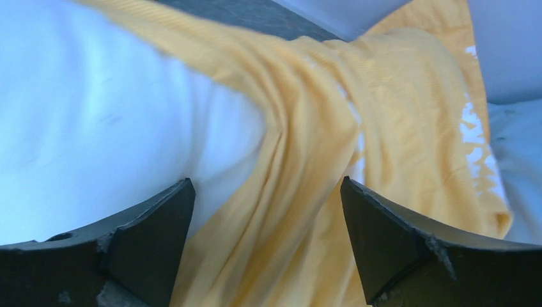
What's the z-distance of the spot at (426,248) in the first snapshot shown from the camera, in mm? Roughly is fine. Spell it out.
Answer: seventy-one millimetres
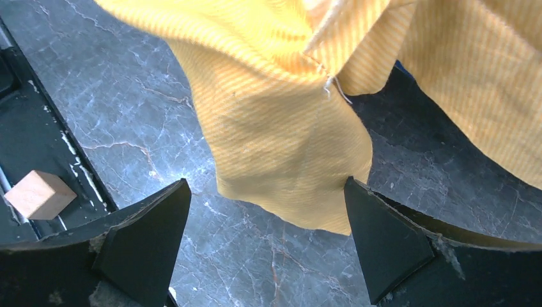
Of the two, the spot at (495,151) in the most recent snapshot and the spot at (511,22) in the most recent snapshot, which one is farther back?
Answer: the spot at (495,151) in the most recent snapshot
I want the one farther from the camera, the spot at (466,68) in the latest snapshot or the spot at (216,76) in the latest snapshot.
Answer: the spot at (466,68) in the latest snapshot
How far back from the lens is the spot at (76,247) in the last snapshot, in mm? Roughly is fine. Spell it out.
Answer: sixty-three millimetres
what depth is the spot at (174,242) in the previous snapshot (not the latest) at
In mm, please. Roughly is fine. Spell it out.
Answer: one hundred twenty millimetres
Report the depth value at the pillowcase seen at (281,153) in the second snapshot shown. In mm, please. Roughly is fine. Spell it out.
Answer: one hundred twenty-two millimetres
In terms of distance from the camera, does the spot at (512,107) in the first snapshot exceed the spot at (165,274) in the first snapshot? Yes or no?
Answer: yes
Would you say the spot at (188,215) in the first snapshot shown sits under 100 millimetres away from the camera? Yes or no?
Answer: no
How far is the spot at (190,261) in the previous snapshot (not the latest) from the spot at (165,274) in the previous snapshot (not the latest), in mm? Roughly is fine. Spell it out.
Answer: forty-four millimetres
